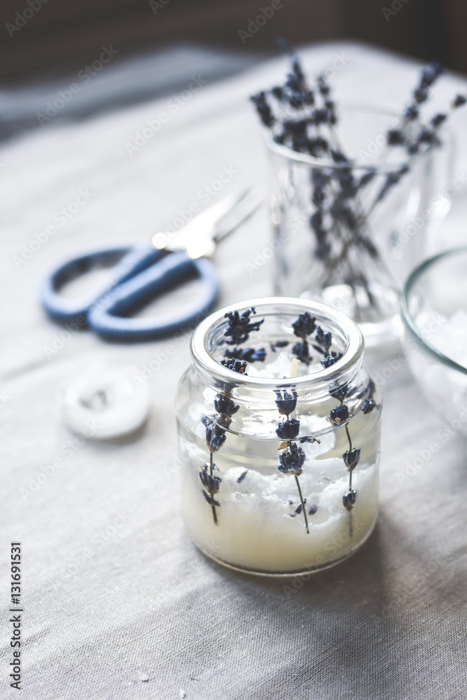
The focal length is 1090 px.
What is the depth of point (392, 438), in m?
0.402
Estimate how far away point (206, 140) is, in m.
0.616
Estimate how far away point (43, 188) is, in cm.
57.3
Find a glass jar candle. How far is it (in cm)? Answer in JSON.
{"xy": [279, 437], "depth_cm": 32.4}
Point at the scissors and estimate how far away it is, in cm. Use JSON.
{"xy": [150, 275], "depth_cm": 47.9}
